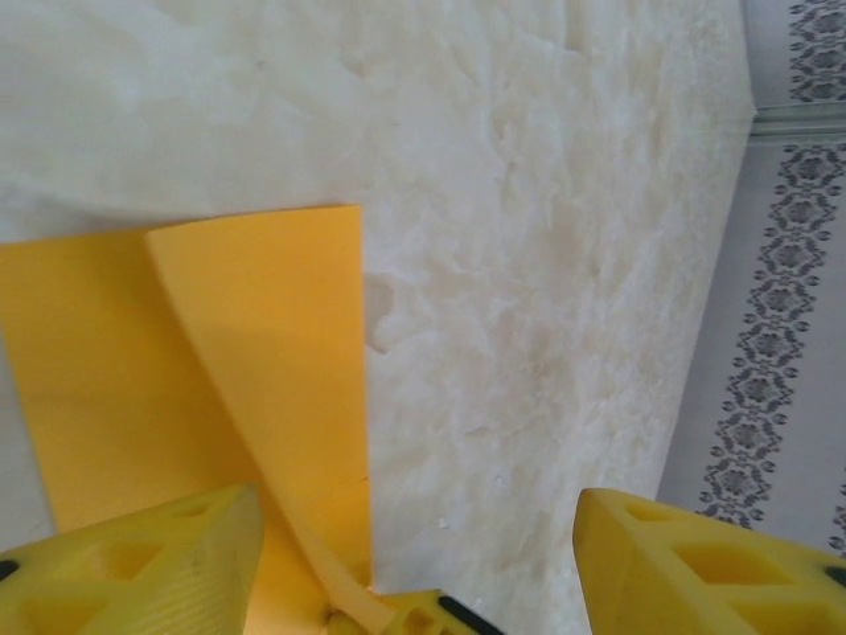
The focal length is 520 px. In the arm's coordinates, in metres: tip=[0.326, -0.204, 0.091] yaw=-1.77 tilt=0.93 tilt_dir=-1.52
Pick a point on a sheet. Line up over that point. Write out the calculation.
Sheet: pixel (266, 344)
Spot straight below the gripper: (193, 405)
Error right in the picture ≈ 0.024 m
Error up in the picture ≈ 0.012 m
Picture right, in the arm's axes = (cos(yaw), sin(yaw)) = (cos(-1.77), sin(-1.77)) = (-0.198, -0.980)
Picture up, in the arm's axes = (-sin(yaw), cos(yaw)) = (0.980, -0.198)
Move = error right × picture right + error up × picture up = 0.024 × (-0.198, -0.980) + 0.012 × (0.980, -0.198) = (0.007, -0.026) m
Target = tip + move = (0.326, -0.204) + (0.007, -0.026) = (0.333, -0.230) m
Length of the move = √(0.007² + (-0.026)²) = 0.027 m
Already lined up (within 0.02 m)? 0.027 ≥ 0.02, so no
